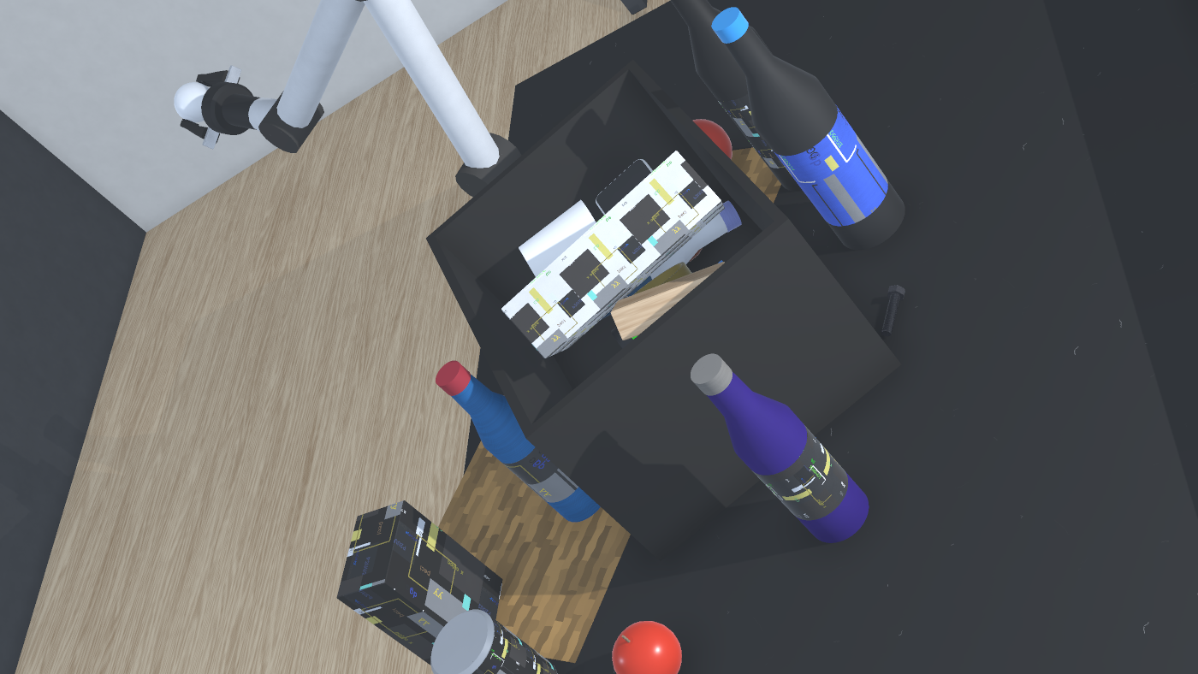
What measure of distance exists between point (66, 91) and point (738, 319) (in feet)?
13.409

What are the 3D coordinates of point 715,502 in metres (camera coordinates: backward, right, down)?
(-1.397, 0.112, 0.159)

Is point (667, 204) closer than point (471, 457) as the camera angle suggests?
Yes

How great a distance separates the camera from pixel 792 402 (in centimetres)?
136.4

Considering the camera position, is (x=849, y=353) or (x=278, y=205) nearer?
(x=849, y=353)

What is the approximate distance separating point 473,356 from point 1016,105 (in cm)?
217.5

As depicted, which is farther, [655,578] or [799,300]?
[655,578]

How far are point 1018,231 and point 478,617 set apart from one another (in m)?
0.633

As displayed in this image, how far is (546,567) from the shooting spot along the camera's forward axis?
1.503m

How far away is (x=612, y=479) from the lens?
1.341 meters

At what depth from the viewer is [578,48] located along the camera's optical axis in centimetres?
417.4

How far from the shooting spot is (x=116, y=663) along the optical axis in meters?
3.638

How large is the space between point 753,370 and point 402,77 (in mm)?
3631

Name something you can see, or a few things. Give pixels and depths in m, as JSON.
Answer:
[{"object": "box", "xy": [613, 257], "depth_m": 1.315}]

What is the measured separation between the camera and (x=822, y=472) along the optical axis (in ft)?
4.099

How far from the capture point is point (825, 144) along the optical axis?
4.655 ft

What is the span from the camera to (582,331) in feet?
4.636

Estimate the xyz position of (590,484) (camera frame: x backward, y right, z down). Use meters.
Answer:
(-1.336, -0.007, 0.136)
